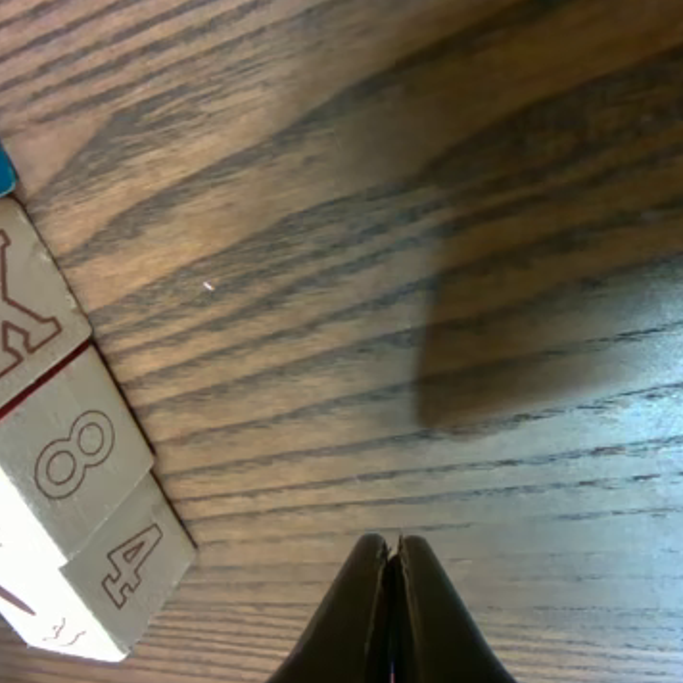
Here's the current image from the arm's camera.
To point right at the pale-wood block at (18, 488), I need to shift 63mm left and 5mm up.
In camera coordinates, the pale-wood block at (18, 488) has a depth of 105mm.
